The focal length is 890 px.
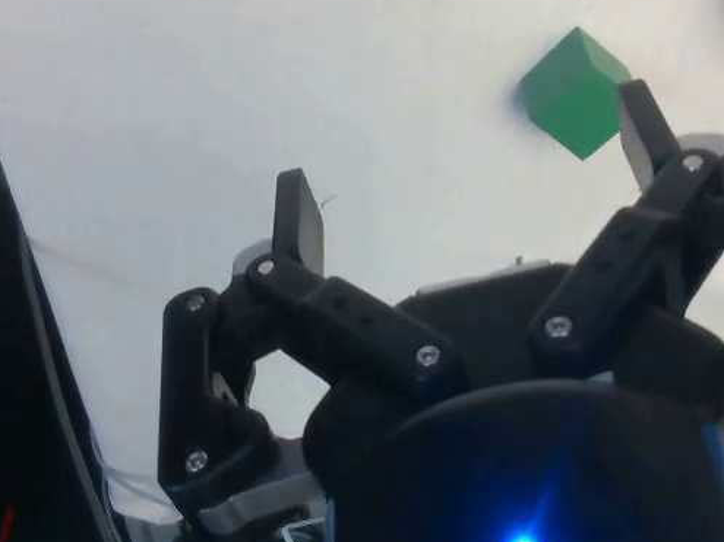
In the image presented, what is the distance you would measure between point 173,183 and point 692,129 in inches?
14.41

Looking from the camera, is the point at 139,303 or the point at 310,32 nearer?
the point at 310,32

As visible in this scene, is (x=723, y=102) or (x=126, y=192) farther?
(x=126, y=192)

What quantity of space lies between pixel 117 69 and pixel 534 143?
0.29m

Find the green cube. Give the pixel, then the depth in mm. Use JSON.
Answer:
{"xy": [577, 89], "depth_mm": 536}

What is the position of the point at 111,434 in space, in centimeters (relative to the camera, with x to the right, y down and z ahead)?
(-23.8, 15.6, 84.6)

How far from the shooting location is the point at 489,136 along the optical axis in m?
0.62

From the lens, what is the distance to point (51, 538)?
1094 millimetres

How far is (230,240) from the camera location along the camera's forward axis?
0.69m

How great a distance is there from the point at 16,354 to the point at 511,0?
100.1 cm

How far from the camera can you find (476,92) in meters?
0.59

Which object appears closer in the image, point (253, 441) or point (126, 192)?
point (253, 441)

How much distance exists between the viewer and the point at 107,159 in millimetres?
638

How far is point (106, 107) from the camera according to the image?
609 mm

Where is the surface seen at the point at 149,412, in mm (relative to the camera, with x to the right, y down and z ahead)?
(-197, 132, 825)

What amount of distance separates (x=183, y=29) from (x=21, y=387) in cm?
84.2

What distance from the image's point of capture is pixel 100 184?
2.142ft

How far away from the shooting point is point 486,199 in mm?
652
